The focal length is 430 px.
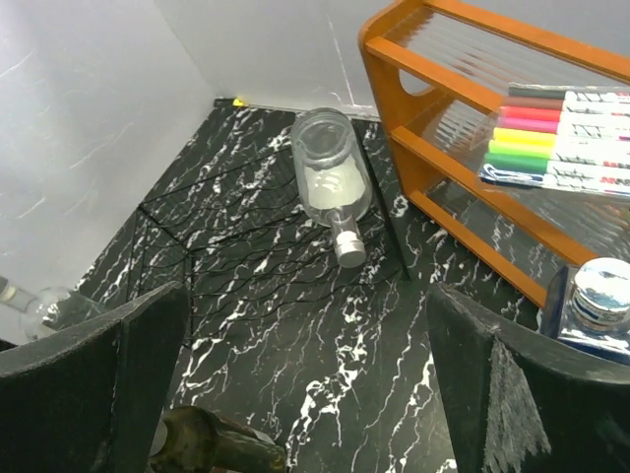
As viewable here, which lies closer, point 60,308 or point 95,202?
point 60,308

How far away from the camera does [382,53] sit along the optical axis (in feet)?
1.46

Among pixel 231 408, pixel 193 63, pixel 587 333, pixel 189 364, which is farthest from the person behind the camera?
pixel 193 63

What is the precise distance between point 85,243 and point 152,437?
2.945 ft

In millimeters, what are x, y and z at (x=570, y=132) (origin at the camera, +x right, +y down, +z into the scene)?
(181, -73, 296)

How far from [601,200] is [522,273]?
29.5cm

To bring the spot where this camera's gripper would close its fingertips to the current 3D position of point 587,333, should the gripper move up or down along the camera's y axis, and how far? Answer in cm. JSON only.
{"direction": "down", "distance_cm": 3.8}

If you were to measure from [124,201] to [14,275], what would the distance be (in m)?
0.25

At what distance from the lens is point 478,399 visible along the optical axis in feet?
0.33

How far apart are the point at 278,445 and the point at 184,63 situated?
846mm

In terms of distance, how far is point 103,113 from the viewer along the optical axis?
2.871 feet

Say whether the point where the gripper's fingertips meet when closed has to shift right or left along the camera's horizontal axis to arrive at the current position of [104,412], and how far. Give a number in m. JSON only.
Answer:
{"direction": "left", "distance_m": 0.042}

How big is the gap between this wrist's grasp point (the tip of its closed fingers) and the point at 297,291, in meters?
0.53

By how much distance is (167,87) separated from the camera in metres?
0.98

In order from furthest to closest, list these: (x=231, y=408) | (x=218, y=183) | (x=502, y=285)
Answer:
(x=218, y=183), (x=231, y=408), (x=502, y=285)

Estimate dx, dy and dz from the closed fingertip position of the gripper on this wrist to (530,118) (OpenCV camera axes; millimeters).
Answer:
(165, -107, 165)

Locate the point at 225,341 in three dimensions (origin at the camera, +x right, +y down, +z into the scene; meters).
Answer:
(-0.139, 0.164, 0.669)

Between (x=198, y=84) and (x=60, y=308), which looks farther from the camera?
(x=198, y=84)

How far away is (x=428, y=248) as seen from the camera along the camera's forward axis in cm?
63.5

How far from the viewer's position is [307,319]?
2.098 feet

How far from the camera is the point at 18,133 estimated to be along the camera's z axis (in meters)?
0.76

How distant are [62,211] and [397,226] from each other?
657 mm

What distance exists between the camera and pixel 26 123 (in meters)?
0.77

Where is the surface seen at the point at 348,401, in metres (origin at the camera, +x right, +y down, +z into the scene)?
(0.044, 0.215, 0.552)

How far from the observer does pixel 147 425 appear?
11.7 cm

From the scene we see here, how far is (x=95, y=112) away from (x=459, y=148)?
0.71 meters

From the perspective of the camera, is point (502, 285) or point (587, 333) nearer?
point (587, 333)
